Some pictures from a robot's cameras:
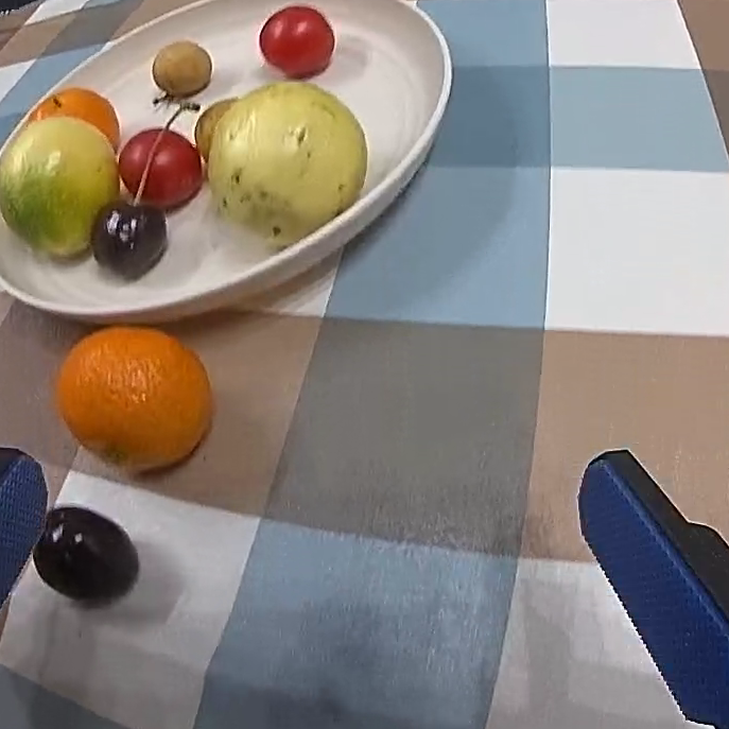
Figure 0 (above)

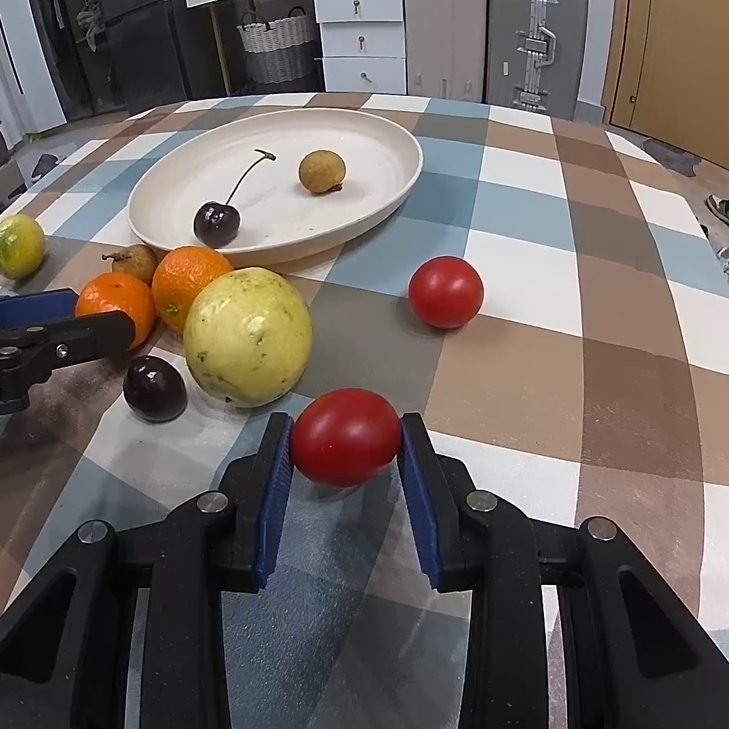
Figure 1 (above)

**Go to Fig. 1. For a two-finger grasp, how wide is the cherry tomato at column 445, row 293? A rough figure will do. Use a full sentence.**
A grasp on the cherry tomato at column 445, row 293 requires a jaw opening of about 4 cm.

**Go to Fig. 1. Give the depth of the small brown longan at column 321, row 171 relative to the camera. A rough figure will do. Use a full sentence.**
Looking through the camera, the small brown longan at column 321, row 171 is about 28 cm away.

